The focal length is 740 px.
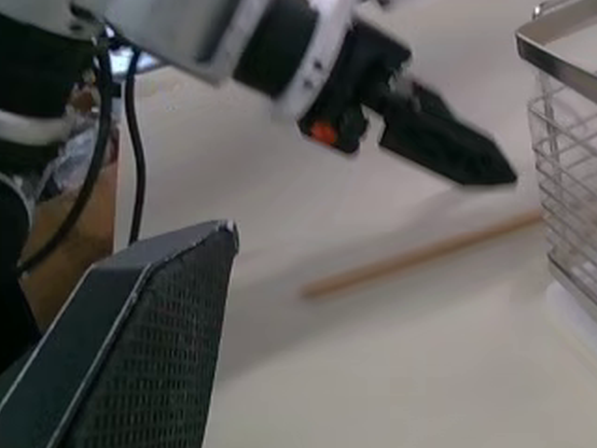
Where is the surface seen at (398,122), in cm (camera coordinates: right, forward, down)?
(4.7, 33.9, -4.7)

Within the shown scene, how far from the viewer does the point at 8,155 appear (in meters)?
0.332

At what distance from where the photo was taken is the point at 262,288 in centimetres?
39.9

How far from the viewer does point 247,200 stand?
1.530 ft

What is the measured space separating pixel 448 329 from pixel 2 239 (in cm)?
20.2

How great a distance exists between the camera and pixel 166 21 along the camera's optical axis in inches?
12.06

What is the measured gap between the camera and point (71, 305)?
2.98 inches

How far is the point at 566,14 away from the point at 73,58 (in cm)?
20.5

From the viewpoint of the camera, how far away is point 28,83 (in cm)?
32.1

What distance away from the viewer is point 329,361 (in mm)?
346

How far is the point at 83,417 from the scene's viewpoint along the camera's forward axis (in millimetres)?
63

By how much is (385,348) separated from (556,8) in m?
0.169

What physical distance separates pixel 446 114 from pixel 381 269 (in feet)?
0.291

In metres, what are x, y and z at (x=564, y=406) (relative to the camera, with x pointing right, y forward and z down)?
(0.109, 0.293, 0.075)

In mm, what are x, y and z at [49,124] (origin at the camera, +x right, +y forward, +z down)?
(-109, 336, -44)

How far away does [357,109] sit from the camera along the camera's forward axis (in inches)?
13.44

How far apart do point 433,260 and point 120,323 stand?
320mm
